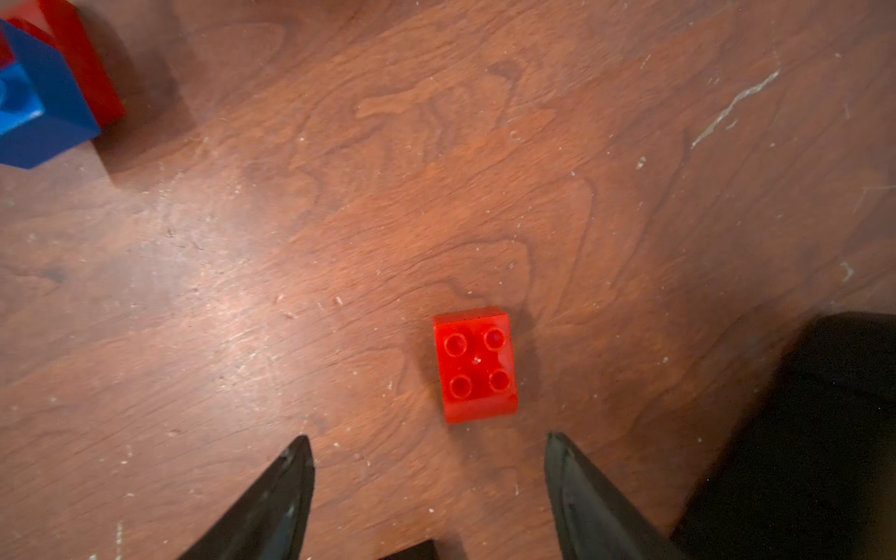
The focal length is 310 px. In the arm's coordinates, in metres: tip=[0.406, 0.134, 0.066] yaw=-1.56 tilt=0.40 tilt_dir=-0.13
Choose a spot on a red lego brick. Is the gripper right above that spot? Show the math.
Red lego brick: at (474, 348)
Where the gripper would land: (427, 379)
Offset right in the image ~ 0.018 m
Offset up in the image ~ 0.020 m
Image right, in the arm's axes = (cos(yaw), sin(yaw)) = (cos(-1.56), sin(-1.56)) = (0.011, -1.000)
Image up, in the arm's axes = (-sin(yaw), cos(yaw)) = (1.000, 0.011)
Move = offset right * image right + offset up * image up = 0.018 * (0.011, -1.000) + 0.020 * (1.000, 0.011) = (0.020, -0.018) m
Target = tip + move = (0.406, 0.134) + (0.020, -0.018) = (0.426, 0.116) m
Length of the move = sqrt(0.020**2 + (-0.018)**2) = 0.027 m
Lined up (within 0.02 m)? 0.027 >= 0.02, so no
